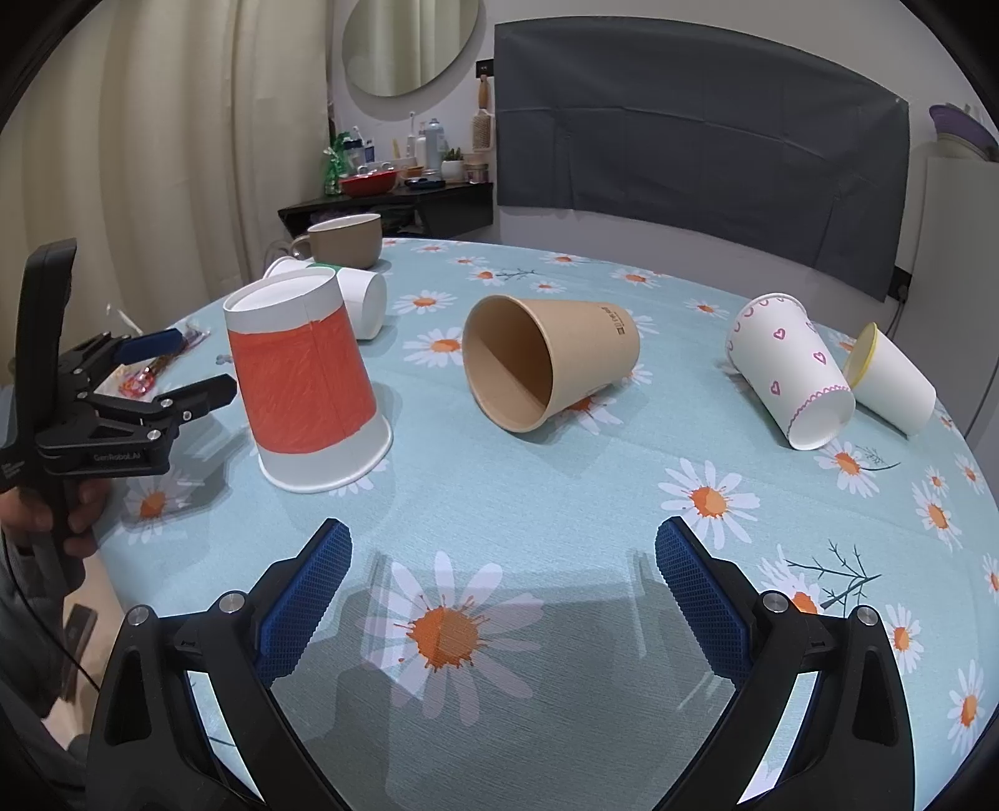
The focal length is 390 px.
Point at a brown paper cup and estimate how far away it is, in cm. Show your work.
Pixel: (536, 356)
Edges: (464, 360), (629, 372)
Size in pixels = sqrt((629 - 464)**2 + (372 - 360)**2) = 165 px
Real size ~ 9.7 cm
Depth = focal length * real size / size in pixels = 390 * 9.7 / 165 = 22.9 cm
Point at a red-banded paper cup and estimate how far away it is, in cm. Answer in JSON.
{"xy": [320, 432], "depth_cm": 15.7}
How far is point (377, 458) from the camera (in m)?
0.19
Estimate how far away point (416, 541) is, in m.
0.15
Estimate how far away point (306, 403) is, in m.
0.15
